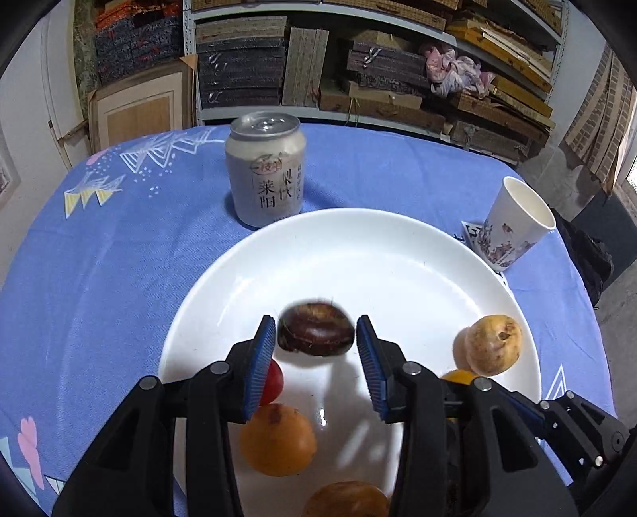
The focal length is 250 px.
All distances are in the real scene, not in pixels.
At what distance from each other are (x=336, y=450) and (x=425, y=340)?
9.8 cm

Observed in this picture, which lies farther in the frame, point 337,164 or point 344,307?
point 337,164

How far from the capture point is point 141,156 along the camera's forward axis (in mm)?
276

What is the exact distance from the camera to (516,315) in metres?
0.145

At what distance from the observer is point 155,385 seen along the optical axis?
63mm

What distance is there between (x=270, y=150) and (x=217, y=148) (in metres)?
0.164

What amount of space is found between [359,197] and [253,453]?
0.786ft

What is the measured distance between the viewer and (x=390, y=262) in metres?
0.186

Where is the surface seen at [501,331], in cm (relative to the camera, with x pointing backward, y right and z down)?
(-12.4, 12.5, 4.6)

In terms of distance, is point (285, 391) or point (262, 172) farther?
point (262, 172)

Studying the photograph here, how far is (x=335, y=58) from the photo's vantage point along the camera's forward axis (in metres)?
0.848

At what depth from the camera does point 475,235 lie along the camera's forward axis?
0.788ft

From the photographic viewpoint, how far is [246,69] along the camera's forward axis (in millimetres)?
791

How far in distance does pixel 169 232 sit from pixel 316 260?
0.145 m

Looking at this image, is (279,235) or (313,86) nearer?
(279,235)

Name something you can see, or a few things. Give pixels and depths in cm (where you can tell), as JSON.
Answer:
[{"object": "large round white ceramic plate", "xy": [398, 254], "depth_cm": 18.7}, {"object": "smooth orange round fruit", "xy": [278, 440], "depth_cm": 9.0}, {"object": "blue patterned tabletop", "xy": [99, 254]}, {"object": "small red tomato", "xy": [273, 381], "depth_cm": 11.1}]

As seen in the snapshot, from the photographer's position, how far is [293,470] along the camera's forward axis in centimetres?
8.6

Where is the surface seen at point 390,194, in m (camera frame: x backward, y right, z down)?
(-0.258, 0.085, -0.076)
